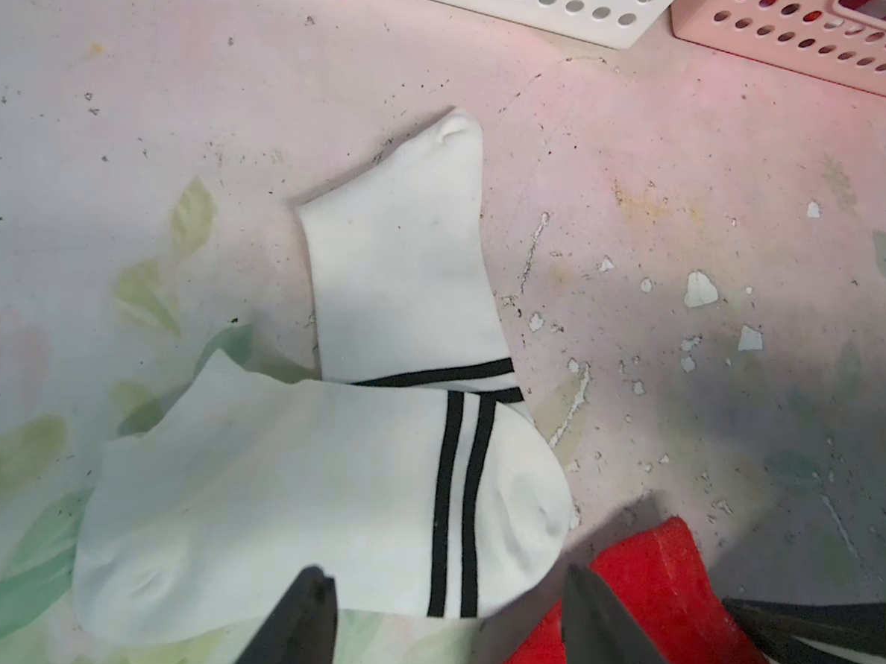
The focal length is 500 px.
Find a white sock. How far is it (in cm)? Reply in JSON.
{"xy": [274, 477], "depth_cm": 18.2}
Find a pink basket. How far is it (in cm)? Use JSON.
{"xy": [767, 11], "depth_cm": 26.4}
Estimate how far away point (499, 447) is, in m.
0.20
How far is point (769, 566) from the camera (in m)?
0.23
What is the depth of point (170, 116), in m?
0.21
